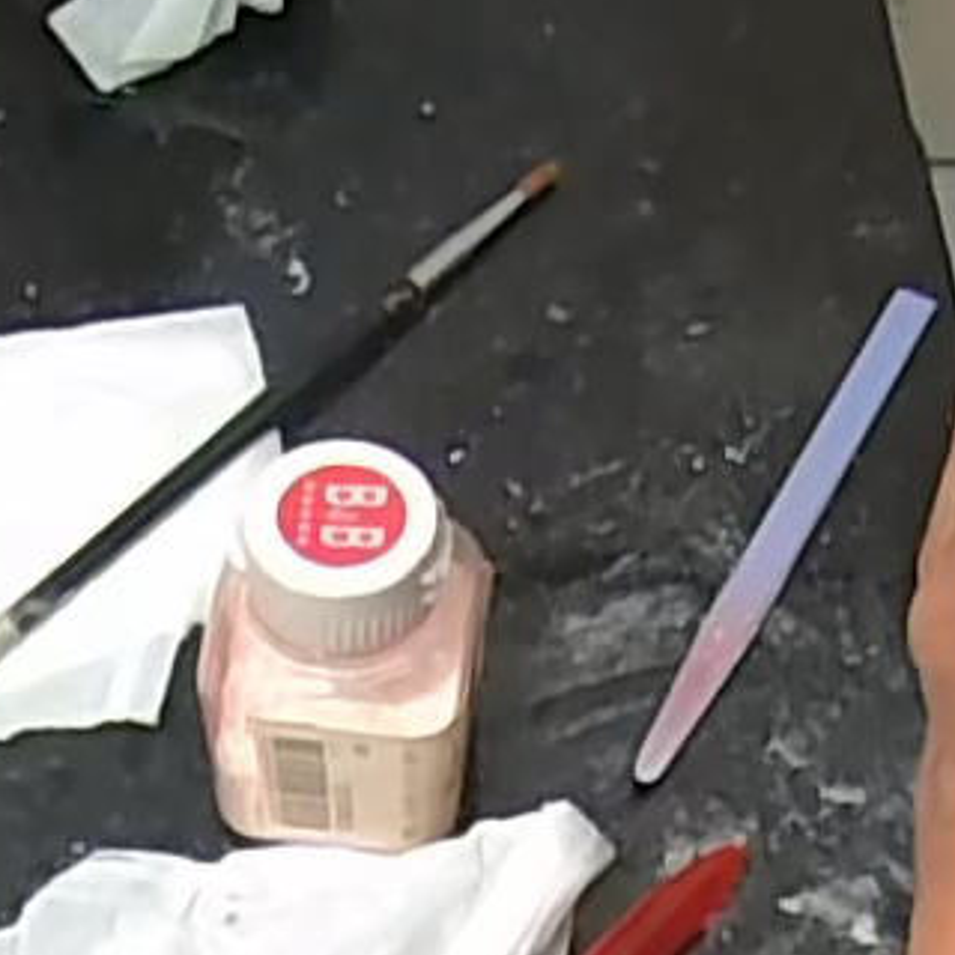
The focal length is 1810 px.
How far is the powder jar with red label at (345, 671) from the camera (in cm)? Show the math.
Opposite edges: (345, 438), (345, 847)
Real span ≈ 6.5 cm
Apparent span = 847 − 438 = 409 px
Depth = focal length × real span / apparent span = 1810 × 6.5 / 409 = 28.8 cm
